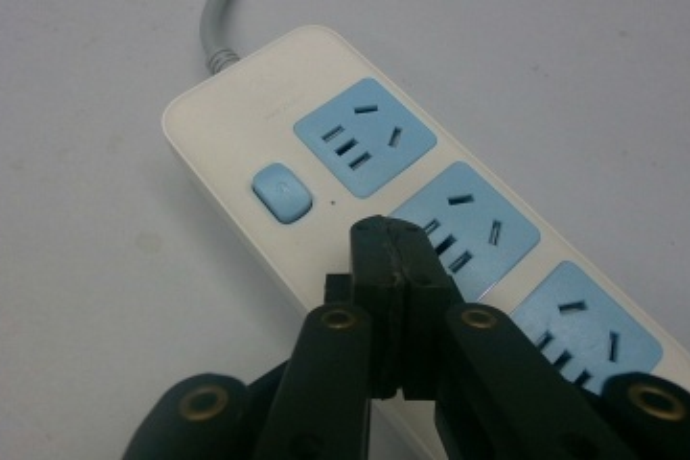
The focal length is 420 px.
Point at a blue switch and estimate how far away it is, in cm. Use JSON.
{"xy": [282, 194], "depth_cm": 12.0}
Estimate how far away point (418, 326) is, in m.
0.07
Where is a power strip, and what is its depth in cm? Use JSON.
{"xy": [311, 150], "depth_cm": 12.7}
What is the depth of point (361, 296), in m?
0.08
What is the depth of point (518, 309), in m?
0.11
